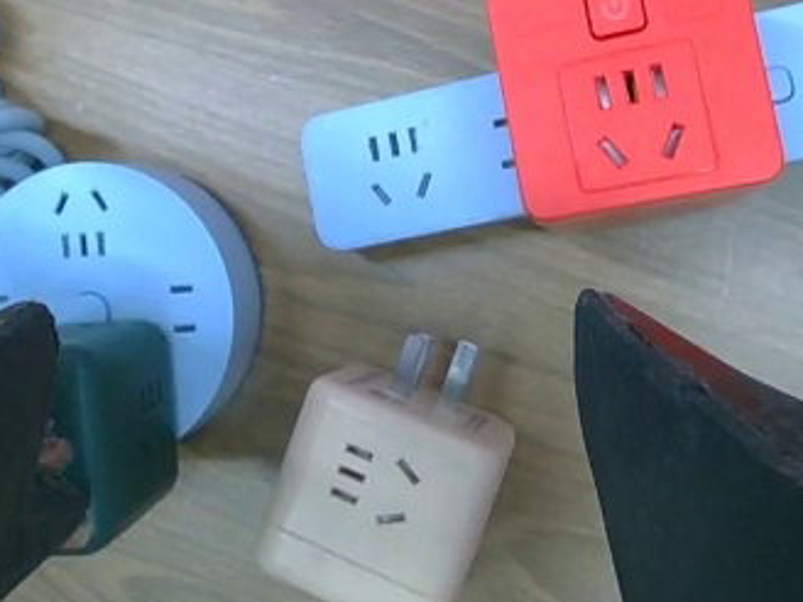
Between the dark green cube plug adapter located at (113, 419) and the beige cube adapter located at (392, 475), which would min() with key set to pixel x return, the dark green cube plug adapter located at (113, 419) or the beige cube adapter located at (392, 475)?
1. the beige cube adapter 2. the dark green cube plug adapter

2

To make the round white socket hub's bounding box enclose the beige cube adapter located at (392, 475) as well, do you extend it on the right or left side?
1. right 2. left

1

If someone crossed the dark green cube plug adapter located at (113, 419) over to the gripper's opposite side, would it move right or left as seen by the camera?
1. left 2. right

2

To approach the round white socket hub, should a gripper at the image's centre head right or left in the picture?
1. left 2. right

1

